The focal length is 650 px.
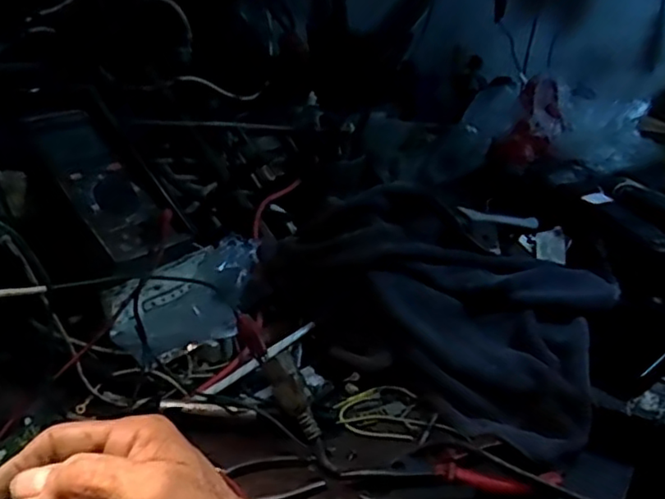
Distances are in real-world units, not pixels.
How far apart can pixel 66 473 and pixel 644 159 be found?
707 mm

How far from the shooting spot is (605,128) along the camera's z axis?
70.7cm

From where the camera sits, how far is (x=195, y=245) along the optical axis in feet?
2.259

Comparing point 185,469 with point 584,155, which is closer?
point 185,469

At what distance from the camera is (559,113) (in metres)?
0.712

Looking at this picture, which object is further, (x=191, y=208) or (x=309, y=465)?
(x=191, y=208)

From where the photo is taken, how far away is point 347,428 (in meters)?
0.499

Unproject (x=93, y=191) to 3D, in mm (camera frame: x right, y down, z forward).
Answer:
(-230, -56, 622)

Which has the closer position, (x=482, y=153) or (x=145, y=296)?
(x=145, y=296)

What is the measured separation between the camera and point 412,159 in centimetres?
82.1

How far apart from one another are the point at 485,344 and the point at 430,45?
60.7 centimetres

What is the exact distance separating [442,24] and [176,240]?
0.576 metres

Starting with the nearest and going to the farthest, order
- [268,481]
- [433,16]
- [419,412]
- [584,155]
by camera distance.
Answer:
[268,481]
[419,412]
[584,155]
[433,16]

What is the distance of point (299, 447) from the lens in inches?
18.82

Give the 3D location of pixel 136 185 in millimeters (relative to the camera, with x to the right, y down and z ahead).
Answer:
(-198, -64, 655)

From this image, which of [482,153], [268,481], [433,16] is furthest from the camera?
[433,16]

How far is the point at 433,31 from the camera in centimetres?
99.3

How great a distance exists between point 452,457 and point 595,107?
437 millimetres

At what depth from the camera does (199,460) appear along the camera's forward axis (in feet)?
0.956

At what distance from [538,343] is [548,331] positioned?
0.058 ft

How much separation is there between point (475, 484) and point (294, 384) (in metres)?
0.142

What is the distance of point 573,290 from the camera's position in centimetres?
54.6

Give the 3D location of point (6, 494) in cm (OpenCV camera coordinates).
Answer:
(-13.6, 10.2, 27.0)
